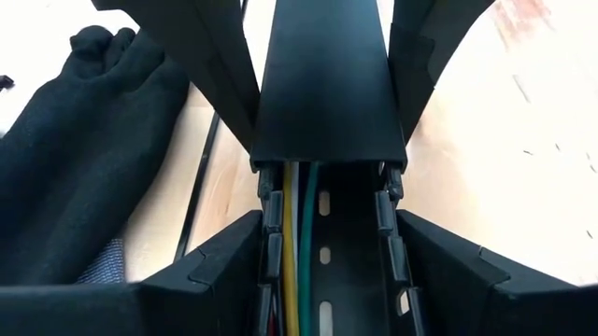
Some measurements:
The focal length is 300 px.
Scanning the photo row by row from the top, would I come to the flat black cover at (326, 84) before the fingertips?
Yes.

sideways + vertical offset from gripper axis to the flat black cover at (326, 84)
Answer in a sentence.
Pointing the fingers straight at the flat black cover at (326, 84) calls for a shift of 0.001 m to the left and 0.048 m up.

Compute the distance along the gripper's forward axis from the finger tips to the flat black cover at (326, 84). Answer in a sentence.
Moving straight along its axis, the tool tip reaches the level of the flat black cover at (326, 84) after 0.015 m.

